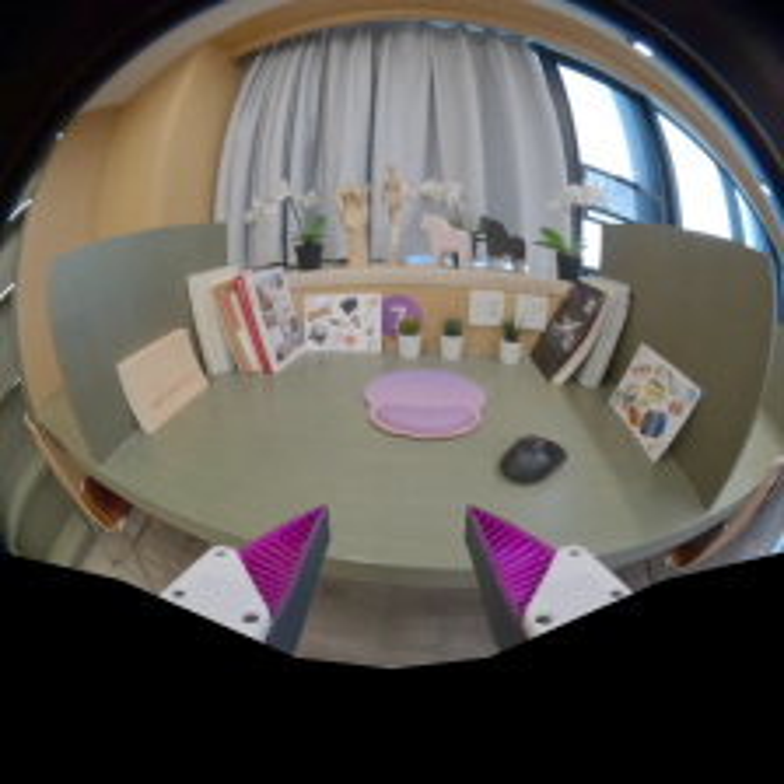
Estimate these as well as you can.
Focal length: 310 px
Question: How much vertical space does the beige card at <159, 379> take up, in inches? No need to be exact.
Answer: 5 inches.

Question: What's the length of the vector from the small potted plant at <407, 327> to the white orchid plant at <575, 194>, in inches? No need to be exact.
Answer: 23 inches.

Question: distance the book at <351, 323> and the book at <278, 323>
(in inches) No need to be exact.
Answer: 8 inches.

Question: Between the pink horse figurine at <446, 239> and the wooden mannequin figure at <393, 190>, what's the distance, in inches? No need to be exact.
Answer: 9 inches.

